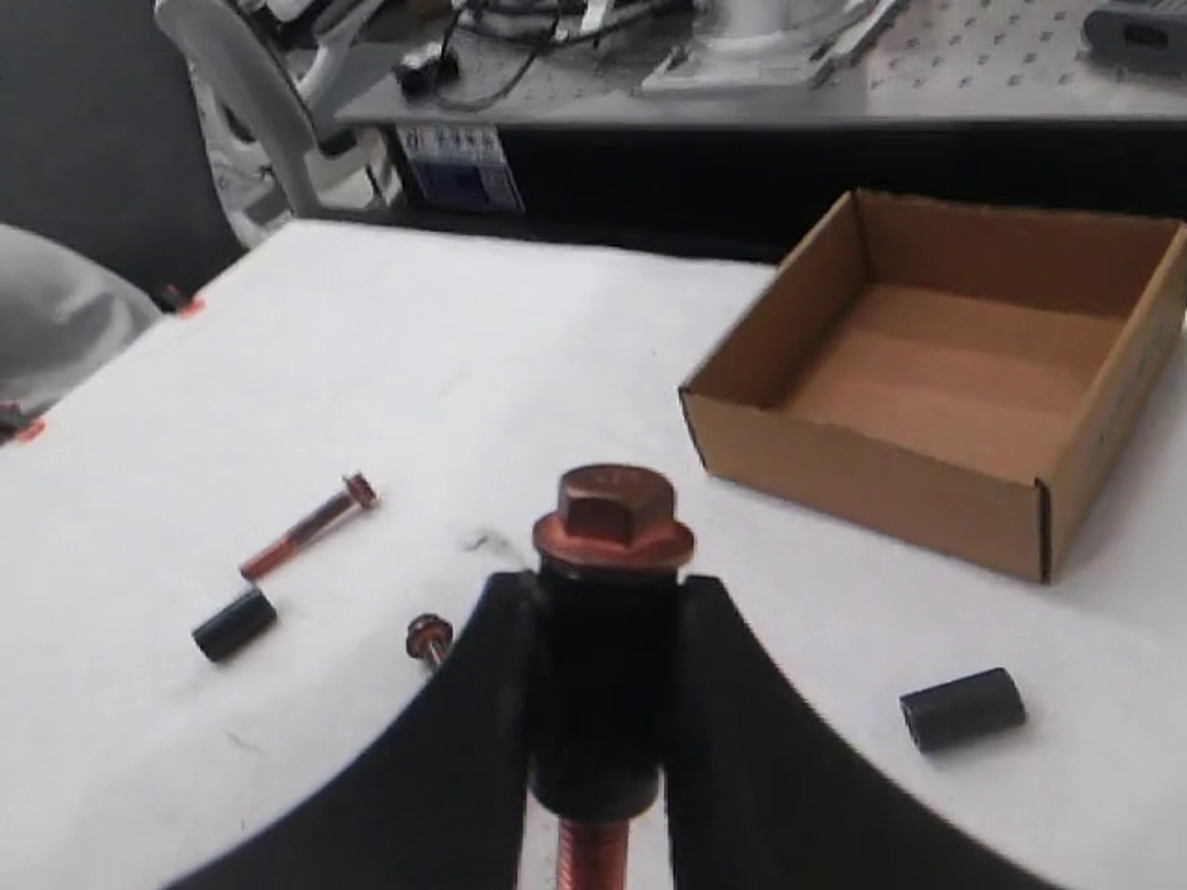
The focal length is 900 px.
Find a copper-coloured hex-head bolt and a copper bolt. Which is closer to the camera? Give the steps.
Copper-coloured hex-head bolt: pixel (616, 523), depth ≈ 10.6 cm
Copper bolt: pixel (357, 492), depth ≈ 46.1 cm
Compare the depths: 10.6 < 46.1
Closer to the camera: copper-coloured hex-head bolt
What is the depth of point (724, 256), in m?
0.564
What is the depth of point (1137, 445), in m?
0.351
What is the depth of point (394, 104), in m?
0.758
